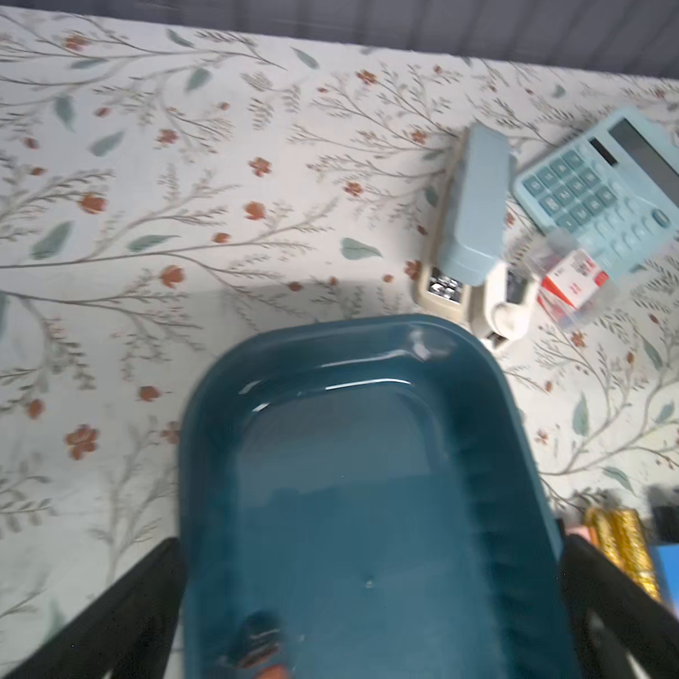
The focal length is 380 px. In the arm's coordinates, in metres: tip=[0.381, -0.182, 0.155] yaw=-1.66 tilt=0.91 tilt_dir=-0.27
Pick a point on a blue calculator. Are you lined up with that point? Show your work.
Blue calculator: pixel (616, 187)
Where the gripper would land, going straight down: (315, 536)
Offset right in the picture ≈ 0.253 m
Offset up in the picture ≈ 0.265 m
Picture right, in the arm's axes = (cos(yaw), sin(yaw)) = (cos(-1.66), sin(-1.66)) = (-0.089, -0.996)
Picture up, in the arm's axes = (-sin(yaw), cos(yaw)) = (0.996, -0.089)
Move = offset right · picture right + offset up · picture up = 0.253 · (-0.089, -0.996) + 0.265 · (0.996, -0.089) = (0.241, -0.276) m
Target = tip + move = (0.381, -0.182) + (0.241, -0.276) = (0.622, -0.458) m
Length of the move = √(0.241² + (-0.276)²) = 0.366 m
Lined up (within 0.02 m)? 0.366 ≥ 0.02, so no
